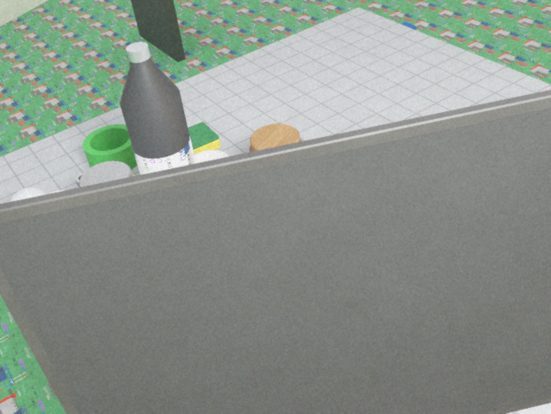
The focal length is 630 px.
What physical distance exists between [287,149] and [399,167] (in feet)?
0.255

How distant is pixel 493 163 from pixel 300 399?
265mm

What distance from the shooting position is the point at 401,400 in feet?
1.936

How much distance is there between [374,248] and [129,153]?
2.598 feet

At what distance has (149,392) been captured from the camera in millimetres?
507

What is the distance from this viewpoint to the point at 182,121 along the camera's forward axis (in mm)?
921

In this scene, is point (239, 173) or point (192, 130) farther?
point (192, 130)

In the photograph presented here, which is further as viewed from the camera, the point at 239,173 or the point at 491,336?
the point at 491,336

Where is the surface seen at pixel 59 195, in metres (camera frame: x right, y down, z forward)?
(-0.130, -0.007, 0.378)

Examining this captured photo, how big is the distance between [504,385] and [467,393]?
3.8 centimetres

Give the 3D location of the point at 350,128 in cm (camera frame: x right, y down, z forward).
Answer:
(14.3, -14.8, 121.0)

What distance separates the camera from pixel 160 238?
16.18 inches

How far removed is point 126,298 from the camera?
43.8 cm

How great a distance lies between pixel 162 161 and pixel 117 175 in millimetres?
83

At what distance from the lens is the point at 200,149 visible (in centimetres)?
118.2

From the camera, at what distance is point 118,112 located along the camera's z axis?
4.424 ft

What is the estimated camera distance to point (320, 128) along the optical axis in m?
1.223

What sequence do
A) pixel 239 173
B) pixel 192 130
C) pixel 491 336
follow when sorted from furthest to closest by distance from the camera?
pixel 192 130
pixel 491 336
pixel 239 173

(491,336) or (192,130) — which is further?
(192,130)

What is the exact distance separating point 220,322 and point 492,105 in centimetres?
24.2

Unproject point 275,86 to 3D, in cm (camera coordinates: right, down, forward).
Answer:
(0.1, -25.8, 136.3)

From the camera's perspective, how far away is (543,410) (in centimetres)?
73.3

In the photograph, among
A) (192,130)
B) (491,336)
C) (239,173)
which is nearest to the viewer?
(239,173)
